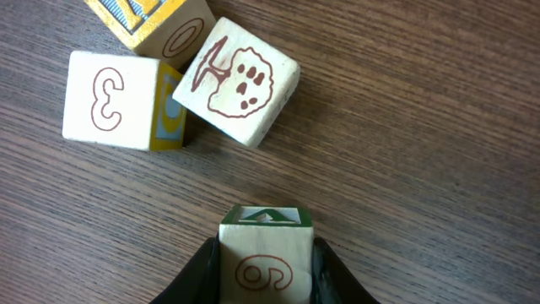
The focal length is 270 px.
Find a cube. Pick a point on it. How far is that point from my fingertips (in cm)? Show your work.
Where the fingertips would meet: pixel (266, 251), depth: about 9.5 cm
Cube: pixel (237, 87), depth: about 8.7 cm
Forward = object depth - fingertip depth = 8.7 - 9.5 = -0.8 cm
Right of the fingertips: about -0.9 cm
Down from the fingertips: about -5.5 cm
Total distance = sqrt(forward^2 + right^2 + down^2) = sqrt((-0.8)^2 + (-0.9)^2 + (-5.5)^2) = 5.6 cm
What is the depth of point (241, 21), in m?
0.12
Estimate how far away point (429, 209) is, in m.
0.12
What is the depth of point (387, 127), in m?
0.12
